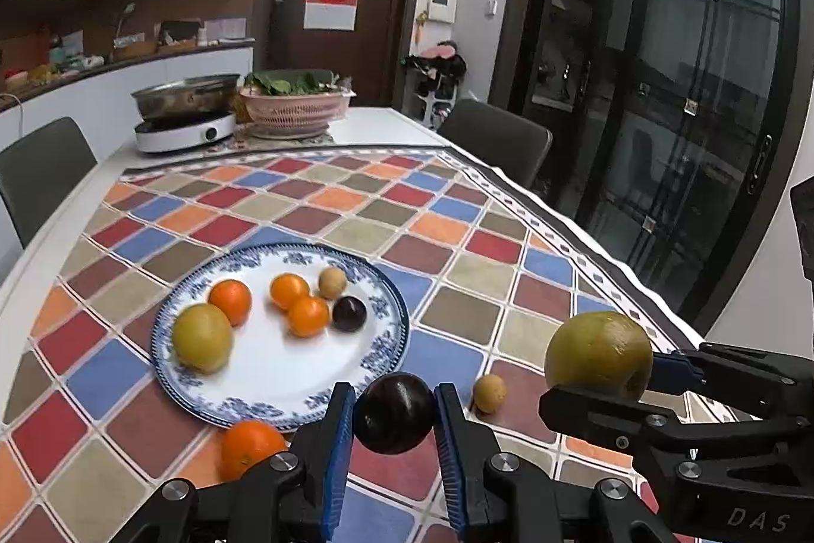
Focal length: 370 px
(1) Imagine someone sliding the small tan fruit @ (489, 393) over to the white cooker. Right or left, in the image?
Solution: left
(2) Is the dark plum wider than a width of 5 centimeters?
Solution: no
(3) If the white cooker stays put, which way does the dark plum go to reach it, right or left?
Solution: left
(4) which way does the blue-and-white plate @ (386, 340) need to move to get to the white cooker? left or right?
Solution: left
(5) If the gripper picked up the white cooker, would it bring it closer to the camera or farther from the camera to place it at the blue-and-white plate @ (386, 340)?
Solution: closer
(6) relative to the white cooker, is the small tan fruit @ (489, 393) down or up in the photo
Solution: down
(7) Relative to where the blue-and-white plate @ (386, 340) is, is the dark plum farther from the lens or closer to it?
Solution: closer
(8) For the small tan fruit @ (489, 393) to reach the white cooker, which depth direction relative to the camera is needed: farther or closer?
Solution: farther
